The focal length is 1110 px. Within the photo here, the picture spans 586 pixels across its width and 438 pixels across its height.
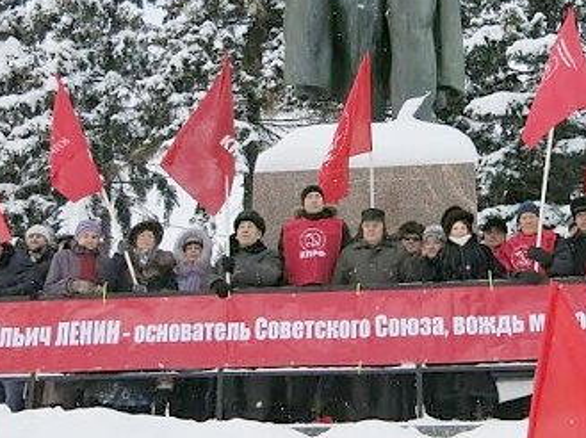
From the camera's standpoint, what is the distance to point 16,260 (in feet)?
26.8

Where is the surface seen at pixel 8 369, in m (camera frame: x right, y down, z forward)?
(-1.75, 0.92, 7.05)

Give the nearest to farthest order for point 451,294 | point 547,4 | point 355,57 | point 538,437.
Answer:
point 538,437, point 451,294, point 355,57, point 547,4

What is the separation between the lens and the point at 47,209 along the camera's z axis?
2041 centimetres

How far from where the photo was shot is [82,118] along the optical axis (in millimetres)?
22031

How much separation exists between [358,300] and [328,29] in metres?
3.58

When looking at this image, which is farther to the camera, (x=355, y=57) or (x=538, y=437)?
(x=355, y=57)

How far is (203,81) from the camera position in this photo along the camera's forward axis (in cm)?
2035

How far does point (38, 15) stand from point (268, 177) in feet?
44.1

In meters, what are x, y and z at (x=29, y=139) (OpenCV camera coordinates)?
(-4.67, -1.42, 20.05)

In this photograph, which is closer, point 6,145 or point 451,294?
point 451,294

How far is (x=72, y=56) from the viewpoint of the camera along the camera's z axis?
845 inches

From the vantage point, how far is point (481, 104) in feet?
58.3

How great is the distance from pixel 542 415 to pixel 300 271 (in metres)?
3.68

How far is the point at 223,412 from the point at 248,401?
18 cm

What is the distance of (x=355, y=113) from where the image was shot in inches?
312

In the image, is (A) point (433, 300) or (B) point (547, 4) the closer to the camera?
(A) point (433, 300)

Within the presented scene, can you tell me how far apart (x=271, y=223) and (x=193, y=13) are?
12.5m

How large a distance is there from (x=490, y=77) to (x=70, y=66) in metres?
8.05

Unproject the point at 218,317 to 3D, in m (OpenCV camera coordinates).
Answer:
(-0.45, 0.60, 6.82)

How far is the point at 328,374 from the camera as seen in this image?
661 centimetres

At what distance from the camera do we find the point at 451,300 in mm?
6549

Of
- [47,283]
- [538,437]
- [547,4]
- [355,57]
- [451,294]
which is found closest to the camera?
[538,437]
